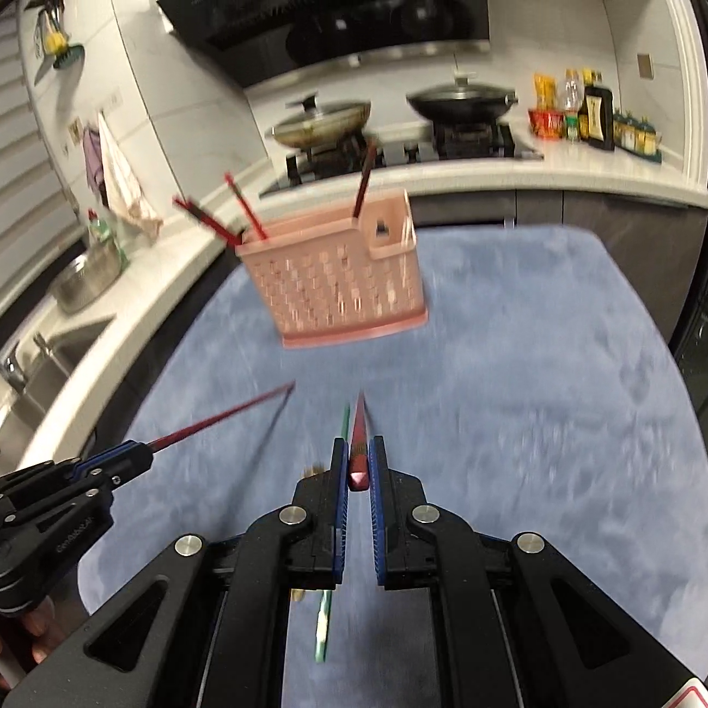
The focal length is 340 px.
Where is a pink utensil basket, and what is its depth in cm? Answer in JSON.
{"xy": [335, 279], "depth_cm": 34.8}
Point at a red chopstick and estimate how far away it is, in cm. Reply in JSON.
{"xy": [262, 232], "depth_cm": 36.4}
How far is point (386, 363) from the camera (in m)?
0.37
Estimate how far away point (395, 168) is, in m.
0.72
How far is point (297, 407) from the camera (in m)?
0.36
